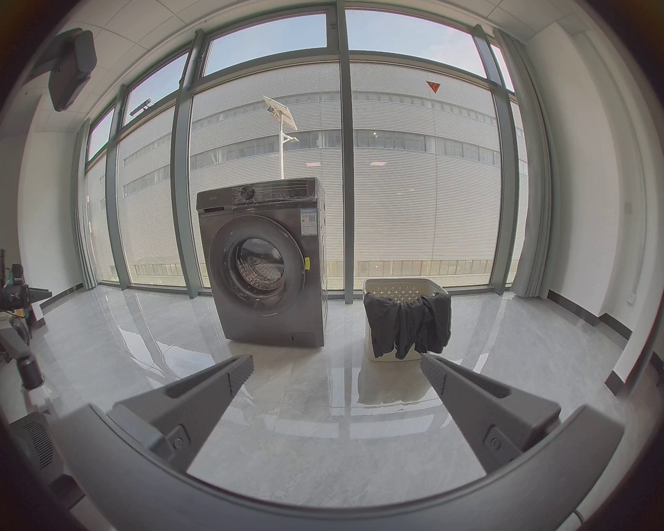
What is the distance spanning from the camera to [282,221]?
71.8 centimetres

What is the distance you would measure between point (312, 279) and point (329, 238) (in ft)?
2.074

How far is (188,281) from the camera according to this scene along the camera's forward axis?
1.410m

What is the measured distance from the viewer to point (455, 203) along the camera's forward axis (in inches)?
50.05

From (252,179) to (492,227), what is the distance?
2150mm

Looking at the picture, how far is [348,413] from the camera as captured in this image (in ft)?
1.810

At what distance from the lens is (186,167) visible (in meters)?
1.240

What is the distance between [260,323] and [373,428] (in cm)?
70.1

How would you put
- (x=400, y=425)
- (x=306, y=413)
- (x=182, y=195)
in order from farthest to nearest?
(x=182, y=195), (x=306, y=413), (x=400, y=425)

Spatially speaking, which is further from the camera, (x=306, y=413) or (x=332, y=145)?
(x=332, y=145)

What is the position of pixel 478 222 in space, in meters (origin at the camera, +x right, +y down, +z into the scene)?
(1.299, -0.387, 1.307)

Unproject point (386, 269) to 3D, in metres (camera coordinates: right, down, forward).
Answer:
(0.450, 0.028, 1.459)

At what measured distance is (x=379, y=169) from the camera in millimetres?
1228

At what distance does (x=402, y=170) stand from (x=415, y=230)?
48.2cm

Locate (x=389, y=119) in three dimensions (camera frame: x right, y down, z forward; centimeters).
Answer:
(43.1, -110.7, 109.4)

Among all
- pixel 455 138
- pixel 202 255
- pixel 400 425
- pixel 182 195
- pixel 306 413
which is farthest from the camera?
pixel 202 255

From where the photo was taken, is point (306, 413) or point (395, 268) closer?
point (306, 413)

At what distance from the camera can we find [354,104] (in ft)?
3.502

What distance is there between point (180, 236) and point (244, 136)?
1.029 metres

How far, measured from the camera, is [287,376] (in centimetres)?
73.2

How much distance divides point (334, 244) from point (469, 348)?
1133mm

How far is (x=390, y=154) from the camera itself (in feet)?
3.889

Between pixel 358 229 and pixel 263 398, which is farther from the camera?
pixel 358 229
